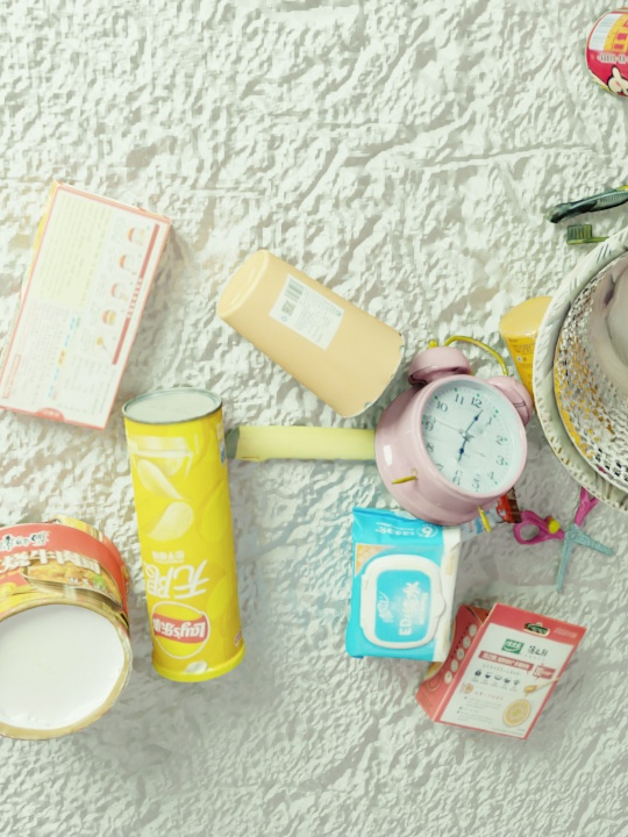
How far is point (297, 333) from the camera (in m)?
0.738
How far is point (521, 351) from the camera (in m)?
0.871
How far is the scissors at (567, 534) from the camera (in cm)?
99.1
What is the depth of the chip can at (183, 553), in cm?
79.1
